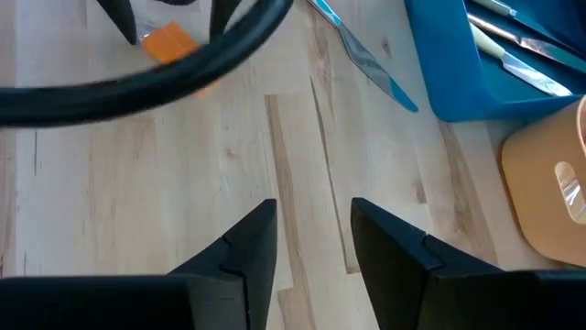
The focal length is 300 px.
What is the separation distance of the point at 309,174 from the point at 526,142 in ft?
0.629

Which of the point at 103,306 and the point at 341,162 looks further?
the point at 341,162

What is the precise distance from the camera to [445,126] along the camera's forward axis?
285mm

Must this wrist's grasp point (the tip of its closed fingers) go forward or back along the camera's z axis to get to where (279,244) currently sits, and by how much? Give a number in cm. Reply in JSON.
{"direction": "forward", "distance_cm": 11.9}

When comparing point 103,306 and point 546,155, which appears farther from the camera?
point 546,155

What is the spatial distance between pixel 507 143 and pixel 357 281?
0.196 meters

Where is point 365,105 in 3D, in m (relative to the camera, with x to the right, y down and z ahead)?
(0.067, -0.052, 0.271)

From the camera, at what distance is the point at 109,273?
0.652 ft

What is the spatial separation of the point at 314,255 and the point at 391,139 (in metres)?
0.123

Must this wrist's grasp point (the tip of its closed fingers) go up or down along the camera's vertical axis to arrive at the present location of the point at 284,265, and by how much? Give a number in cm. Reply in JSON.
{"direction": "down", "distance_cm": 5.9}

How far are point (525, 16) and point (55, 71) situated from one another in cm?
46.8

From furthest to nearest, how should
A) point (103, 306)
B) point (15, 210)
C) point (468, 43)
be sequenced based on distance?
point (468, 43), point (15, 210), point (103, 306)

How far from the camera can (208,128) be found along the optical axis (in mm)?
235

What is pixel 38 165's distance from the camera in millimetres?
203

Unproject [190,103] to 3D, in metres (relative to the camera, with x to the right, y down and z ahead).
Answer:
(-0.080, -0.047, 0.236)

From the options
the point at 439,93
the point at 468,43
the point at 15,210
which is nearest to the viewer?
the point at 15,210

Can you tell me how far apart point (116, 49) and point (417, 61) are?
27.0cm

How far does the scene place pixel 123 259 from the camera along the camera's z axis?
7.96 inches

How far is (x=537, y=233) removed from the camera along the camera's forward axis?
25.8cm

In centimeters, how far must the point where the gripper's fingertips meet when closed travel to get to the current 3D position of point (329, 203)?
13.7

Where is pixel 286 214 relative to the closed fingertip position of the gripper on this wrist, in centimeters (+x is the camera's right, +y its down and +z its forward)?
(-1.5, 2.1, 12.4)

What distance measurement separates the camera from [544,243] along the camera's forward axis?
254 mm

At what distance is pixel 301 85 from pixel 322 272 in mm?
156

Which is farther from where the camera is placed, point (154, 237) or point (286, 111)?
point (286, 111)

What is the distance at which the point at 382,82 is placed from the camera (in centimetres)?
28.0

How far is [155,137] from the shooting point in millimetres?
224

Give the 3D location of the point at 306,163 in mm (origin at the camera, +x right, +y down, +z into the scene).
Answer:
(12, 1, 246)
